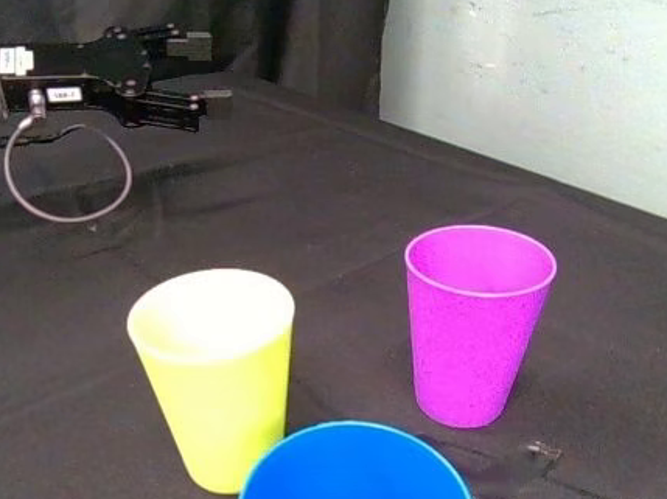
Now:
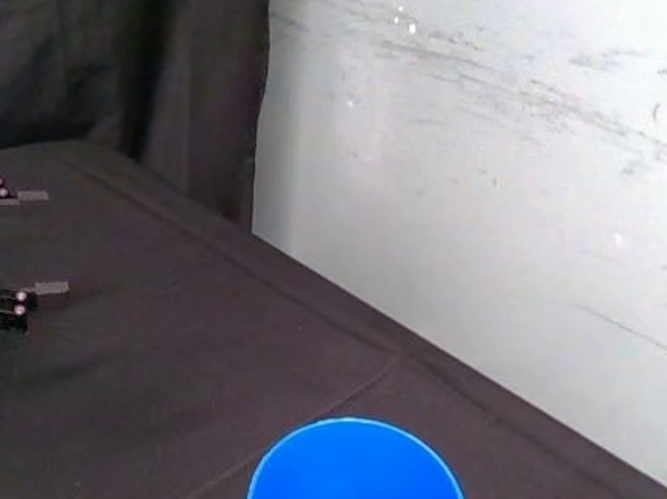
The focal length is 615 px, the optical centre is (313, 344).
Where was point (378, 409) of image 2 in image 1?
[506, 223]
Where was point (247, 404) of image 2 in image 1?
[382, 222]
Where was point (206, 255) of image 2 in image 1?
[338, 134]
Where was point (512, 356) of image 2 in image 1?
hidden
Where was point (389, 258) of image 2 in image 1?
[515, 164]
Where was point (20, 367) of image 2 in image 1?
[185, 203]
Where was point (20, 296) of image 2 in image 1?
[194, 97]
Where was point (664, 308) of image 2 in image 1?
out of view
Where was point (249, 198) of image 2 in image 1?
[375, 115]
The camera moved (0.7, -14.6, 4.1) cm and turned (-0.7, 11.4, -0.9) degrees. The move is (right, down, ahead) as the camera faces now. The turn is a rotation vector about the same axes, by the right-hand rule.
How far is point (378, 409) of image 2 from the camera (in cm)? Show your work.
Match in image 1: (506, 223)
Lens distortion: small
With the camera's turn undone = (506, 223) rotated by (0.7, -11.4, 0.9) degrees = (380, 222)
Parallax in y = 222 - 409 = -187 px
Pixels from centre = 222 - 344 = -122 px
Depth = (focal length * move down - pixels from centre * move ahead) / parallax = (615 * (-14.6) - (-122) * 4.1) / (-187) = (-8979 - (-500.2)) / (-187) = -8478.8 / (-187) = 45.3 cm
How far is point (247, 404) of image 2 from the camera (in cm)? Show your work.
Match in image 1: (382, 222)
Lens distortion: small
With the camera's turn undone = (382, 222) rotated by (0.7, -11.4, 0.9) degrees = (261, 215)
Parallax in y = 215 - 404 = -189 px
Pixels from centre = 215 - 344 = -129 px
Depth = (focal length * move down - pixels from centre * move ahead) / parallax = (615 * (-14.6) - (-129) * 4.1) / (-189) = (-8979 - (-528.9)) / (-189) = -8450.1 / (-189) = 44.7 cm
